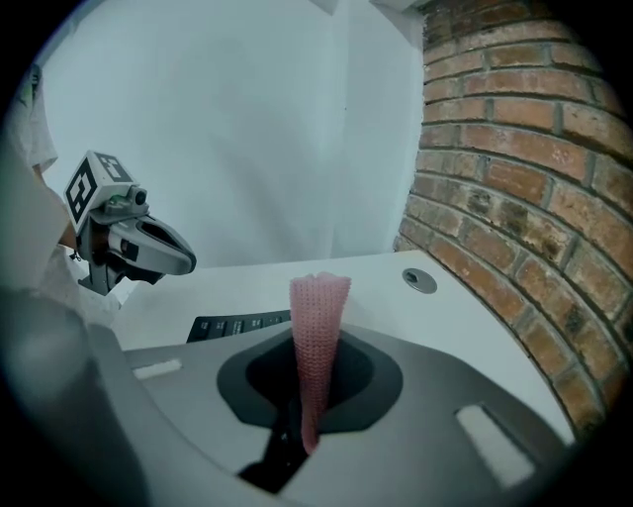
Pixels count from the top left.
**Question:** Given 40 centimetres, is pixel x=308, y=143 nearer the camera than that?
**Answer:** yes

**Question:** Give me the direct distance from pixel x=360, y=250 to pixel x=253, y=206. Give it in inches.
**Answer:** Somewhere around 12.6 inches.

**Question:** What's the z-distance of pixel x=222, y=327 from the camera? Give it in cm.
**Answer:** It's 12.5 centimetres away.

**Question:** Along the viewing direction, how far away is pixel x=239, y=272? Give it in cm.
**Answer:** About 23.6 centimetres.

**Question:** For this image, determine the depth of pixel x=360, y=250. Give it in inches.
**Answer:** Somewhere near 17.3 inches.

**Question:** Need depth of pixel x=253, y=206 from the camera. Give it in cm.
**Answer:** It's 34.3 centimetres away.

